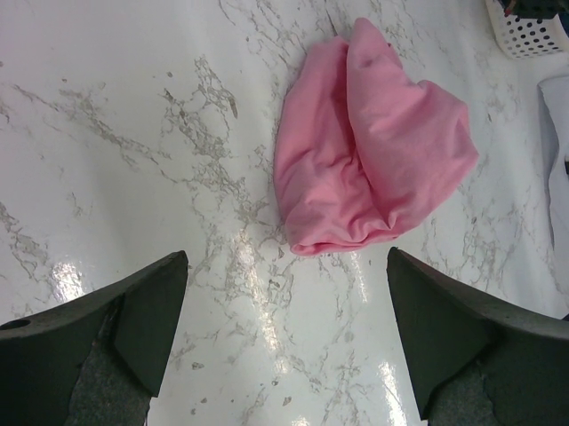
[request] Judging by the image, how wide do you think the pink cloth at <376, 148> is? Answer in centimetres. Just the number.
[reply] 17.4
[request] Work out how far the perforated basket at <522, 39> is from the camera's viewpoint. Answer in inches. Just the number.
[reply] 18.2
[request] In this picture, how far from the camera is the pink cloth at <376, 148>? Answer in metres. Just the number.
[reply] 0.311
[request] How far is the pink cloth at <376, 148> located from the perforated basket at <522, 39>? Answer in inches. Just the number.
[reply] 13.0
